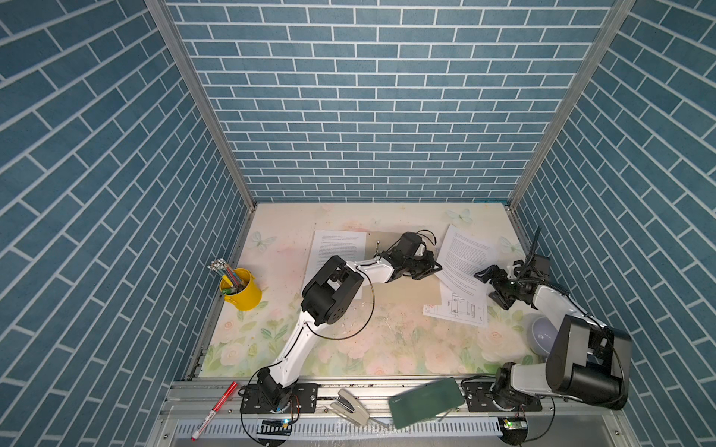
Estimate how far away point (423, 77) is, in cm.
86.2
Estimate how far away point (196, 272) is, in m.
0.886
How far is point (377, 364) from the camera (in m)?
0.810
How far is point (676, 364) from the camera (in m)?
0.600
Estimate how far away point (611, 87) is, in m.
0.769
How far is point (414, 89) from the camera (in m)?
0.891
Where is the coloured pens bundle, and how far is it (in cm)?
(220, 265), 82.8 cm
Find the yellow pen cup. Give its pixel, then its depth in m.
(239, 287), 0.826 m
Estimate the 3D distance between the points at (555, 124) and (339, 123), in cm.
76.0
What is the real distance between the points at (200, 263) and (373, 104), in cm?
78.2
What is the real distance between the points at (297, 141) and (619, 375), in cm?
106.7
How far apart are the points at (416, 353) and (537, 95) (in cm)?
92.5
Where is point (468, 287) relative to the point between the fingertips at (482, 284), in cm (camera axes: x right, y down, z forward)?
-2.6, 2.2, 5.7
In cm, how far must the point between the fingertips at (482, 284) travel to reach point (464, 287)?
7.4
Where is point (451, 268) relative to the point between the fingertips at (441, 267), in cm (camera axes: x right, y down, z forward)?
5.3, 1.3, 6.0
